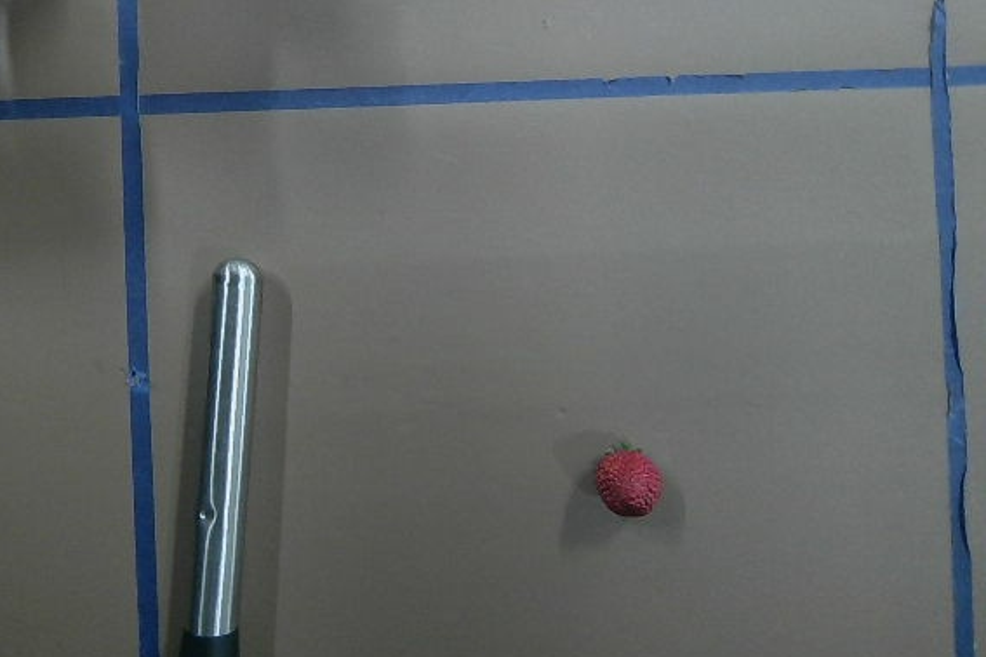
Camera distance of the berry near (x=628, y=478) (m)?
Approx. 0.369 meters.
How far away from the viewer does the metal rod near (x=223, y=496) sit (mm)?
Approx. 373 millimeters.
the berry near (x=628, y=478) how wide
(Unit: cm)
Approx. 3.1 centimeters.
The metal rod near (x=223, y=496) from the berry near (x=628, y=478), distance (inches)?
Approx. 7.3 inches.
